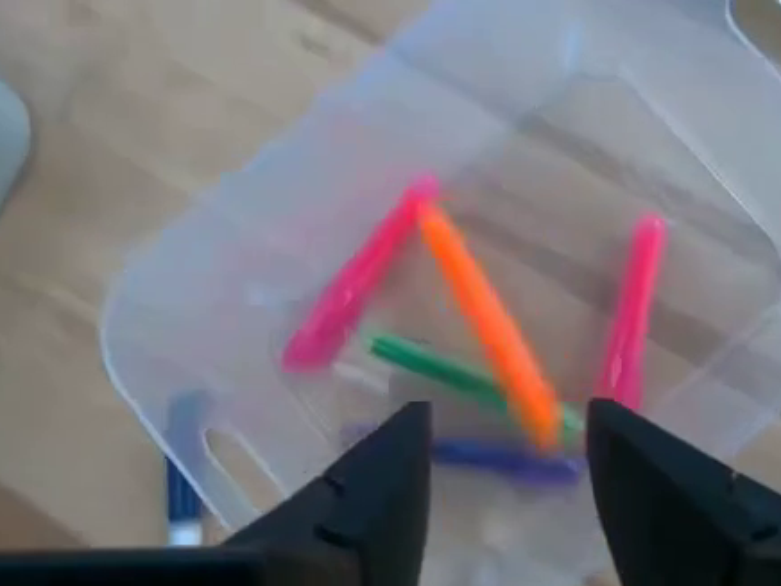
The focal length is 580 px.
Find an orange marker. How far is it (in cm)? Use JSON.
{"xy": [531, 396], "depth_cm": 20.3}
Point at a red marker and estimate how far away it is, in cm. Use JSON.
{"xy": [622, 373], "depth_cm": 20.8}
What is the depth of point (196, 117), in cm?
23.0
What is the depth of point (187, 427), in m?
0.218
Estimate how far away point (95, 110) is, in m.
0.233
